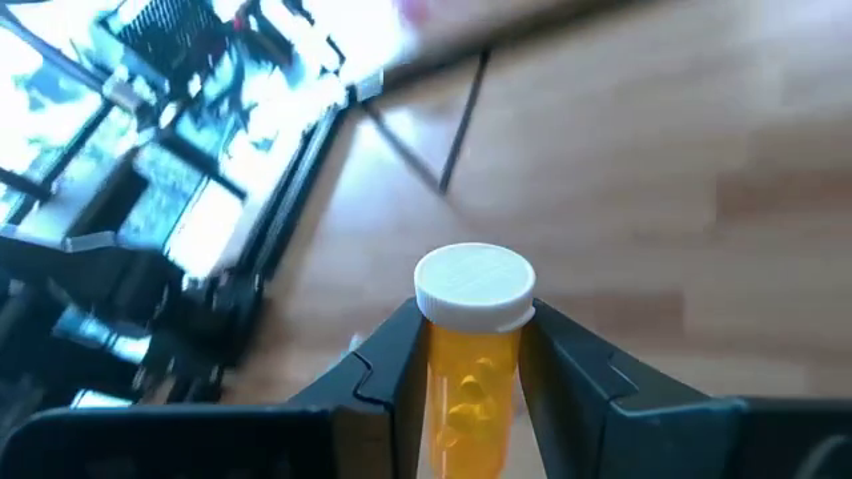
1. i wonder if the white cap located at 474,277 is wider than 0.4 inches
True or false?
true
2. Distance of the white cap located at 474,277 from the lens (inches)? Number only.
3.6
